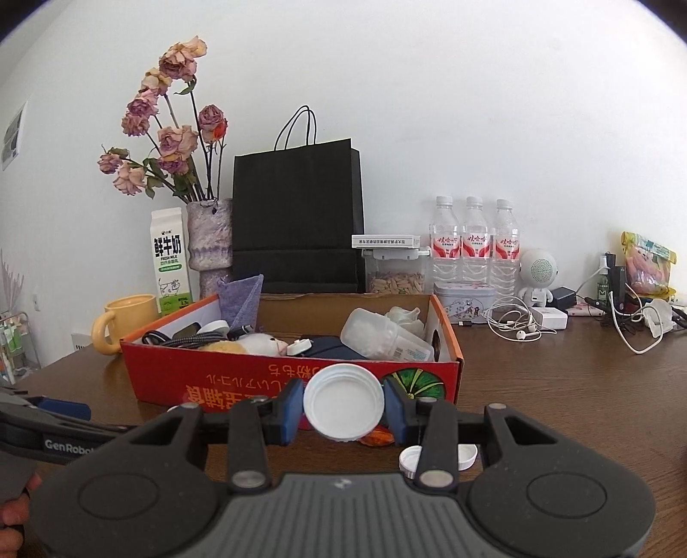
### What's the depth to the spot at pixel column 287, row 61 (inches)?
23.0 inches

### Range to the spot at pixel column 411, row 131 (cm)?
58.4 centimeters

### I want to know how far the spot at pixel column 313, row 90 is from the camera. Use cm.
59.7 centimeters

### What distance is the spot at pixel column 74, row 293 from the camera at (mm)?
916 millimeters

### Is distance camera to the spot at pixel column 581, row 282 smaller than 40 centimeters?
Nope

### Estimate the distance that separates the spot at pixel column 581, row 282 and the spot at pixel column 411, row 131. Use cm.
50.5 centimeters

